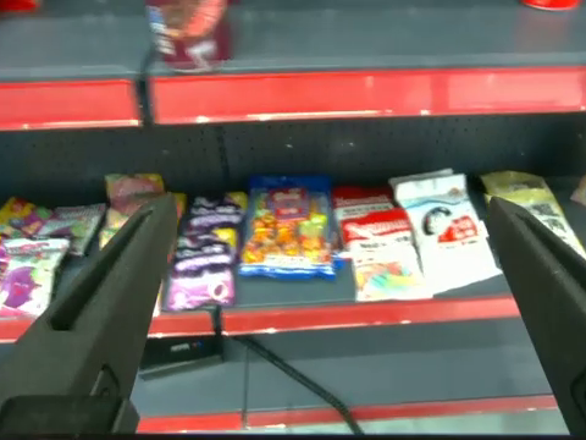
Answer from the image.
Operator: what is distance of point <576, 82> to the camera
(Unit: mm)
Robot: About 360 mm.
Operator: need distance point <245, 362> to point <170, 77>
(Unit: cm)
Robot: About 78 cm.
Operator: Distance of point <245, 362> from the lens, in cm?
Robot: About 97 cm.
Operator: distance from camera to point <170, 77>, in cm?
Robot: About 35 cm.
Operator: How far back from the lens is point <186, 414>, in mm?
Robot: About 899 mm.
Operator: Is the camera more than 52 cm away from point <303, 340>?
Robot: Yes.
